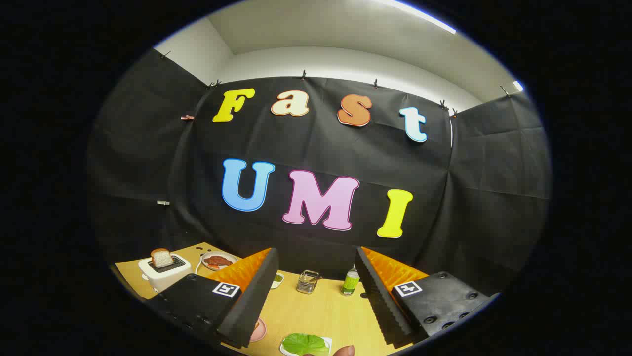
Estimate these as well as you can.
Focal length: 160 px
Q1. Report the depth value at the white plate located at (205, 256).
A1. Approximately 0.587 m.

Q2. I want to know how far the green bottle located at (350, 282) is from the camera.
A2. 0.532 m or so.

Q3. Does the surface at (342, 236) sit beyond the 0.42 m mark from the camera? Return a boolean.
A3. true

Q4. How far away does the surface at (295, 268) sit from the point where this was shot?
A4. Roughly 0.753 m from the viewpoint.

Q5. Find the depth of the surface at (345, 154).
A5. The surface at (345, 154) sits about 0.786 m away.

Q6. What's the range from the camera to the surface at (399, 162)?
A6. Depth: 0.772 m.

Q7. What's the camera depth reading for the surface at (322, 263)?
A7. Roughly 0.750 m from the viewpoint.

